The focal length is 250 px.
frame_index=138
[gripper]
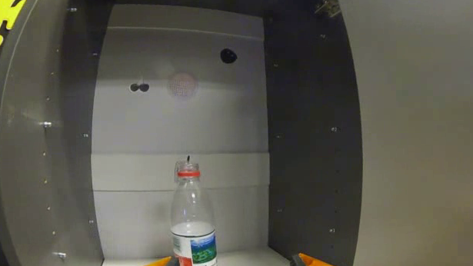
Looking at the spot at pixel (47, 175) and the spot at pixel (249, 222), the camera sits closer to the spot at pixel (47, 175).
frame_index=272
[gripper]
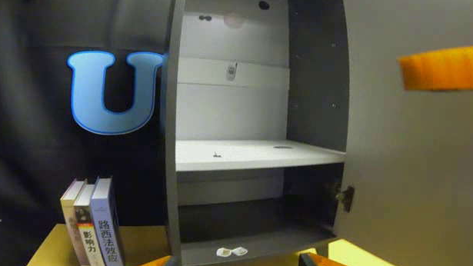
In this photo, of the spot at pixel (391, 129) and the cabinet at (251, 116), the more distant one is the cabinet at (251, 116).
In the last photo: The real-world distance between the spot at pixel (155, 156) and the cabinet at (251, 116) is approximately 0.348 metres.
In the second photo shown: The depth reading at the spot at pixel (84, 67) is 0.660 metres.
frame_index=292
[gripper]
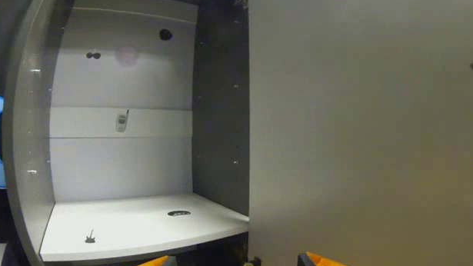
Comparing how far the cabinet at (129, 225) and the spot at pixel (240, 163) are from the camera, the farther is the spot at pixel (240, 163).
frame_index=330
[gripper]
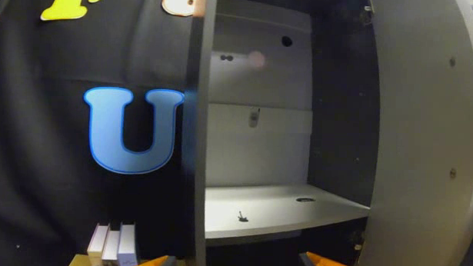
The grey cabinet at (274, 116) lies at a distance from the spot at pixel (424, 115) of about 0.406 metres.
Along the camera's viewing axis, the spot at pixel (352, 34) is 0.524 metres out.
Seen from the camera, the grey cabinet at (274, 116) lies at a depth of 0.675 metres.
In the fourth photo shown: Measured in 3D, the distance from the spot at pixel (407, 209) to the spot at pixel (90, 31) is 1.033 metres.
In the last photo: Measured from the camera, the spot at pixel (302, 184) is 0.680 metres away.
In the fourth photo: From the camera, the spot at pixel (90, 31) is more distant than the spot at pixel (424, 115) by 0.339 metres.
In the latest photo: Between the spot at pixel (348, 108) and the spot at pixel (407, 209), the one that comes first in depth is the spot at pixel (407, 209).
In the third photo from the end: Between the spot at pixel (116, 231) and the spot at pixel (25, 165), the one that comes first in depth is the spot at pixel (116, 231).
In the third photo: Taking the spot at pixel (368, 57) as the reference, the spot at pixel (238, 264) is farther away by 0.194 metres.
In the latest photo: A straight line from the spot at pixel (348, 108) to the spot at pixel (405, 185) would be 0.262 metres long.
